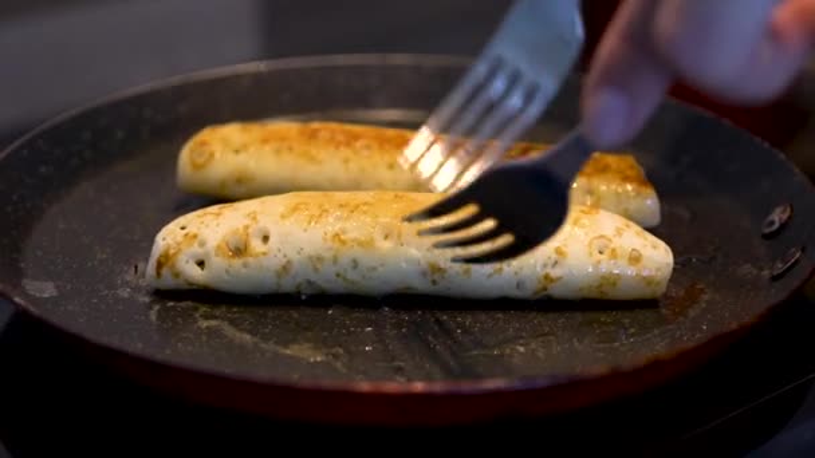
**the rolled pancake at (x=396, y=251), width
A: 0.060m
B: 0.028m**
B

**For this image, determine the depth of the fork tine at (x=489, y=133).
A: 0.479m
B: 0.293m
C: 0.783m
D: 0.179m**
A

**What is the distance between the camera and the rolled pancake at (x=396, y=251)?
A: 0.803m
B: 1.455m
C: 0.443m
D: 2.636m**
C

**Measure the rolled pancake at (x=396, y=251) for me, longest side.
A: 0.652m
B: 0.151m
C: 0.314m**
B

